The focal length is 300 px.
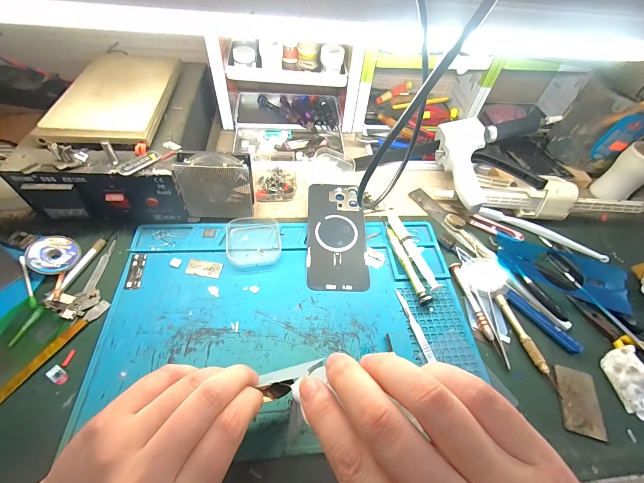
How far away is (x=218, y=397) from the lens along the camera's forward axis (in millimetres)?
164

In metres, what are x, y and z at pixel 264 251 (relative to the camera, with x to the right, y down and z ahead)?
(-0.069, 0.012, 0.365)

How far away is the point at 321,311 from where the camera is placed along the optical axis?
329mm

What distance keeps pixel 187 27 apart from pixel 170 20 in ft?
0.067

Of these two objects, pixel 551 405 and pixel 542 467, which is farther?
pixel 551 405

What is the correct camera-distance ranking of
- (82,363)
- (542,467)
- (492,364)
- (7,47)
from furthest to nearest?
1. (7,47)
2. (492,364)
3. (82,363)
4. (542,467)

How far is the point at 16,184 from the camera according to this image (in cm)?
30.8

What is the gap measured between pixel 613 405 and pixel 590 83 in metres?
0.443

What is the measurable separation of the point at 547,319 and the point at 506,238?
0.111 meters

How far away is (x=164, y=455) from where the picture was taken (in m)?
0.143

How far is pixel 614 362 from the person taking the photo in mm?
311

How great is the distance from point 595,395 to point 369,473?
12.23 inches

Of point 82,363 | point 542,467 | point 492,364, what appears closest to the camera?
point 542,467

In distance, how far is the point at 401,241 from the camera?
380mm

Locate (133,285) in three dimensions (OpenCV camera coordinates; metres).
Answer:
(-0.205, 0.048, 0.330)

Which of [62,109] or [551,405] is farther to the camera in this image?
[62,109]

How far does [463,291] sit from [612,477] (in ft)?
0.631

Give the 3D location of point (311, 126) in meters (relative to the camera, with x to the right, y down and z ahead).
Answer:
(-0.018, -0.193, 0.505)

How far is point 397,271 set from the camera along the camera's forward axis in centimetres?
36.3

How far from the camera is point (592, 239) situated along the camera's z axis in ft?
1.402

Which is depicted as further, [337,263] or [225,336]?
[337,263]

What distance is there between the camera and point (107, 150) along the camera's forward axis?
0.305 metres

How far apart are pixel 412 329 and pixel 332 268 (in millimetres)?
110
